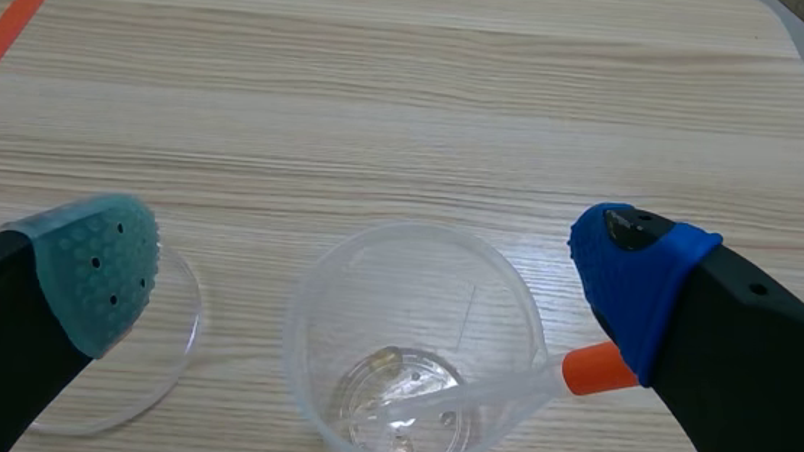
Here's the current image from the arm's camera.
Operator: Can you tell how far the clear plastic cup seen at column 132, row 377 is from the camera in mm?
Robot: About 244mm
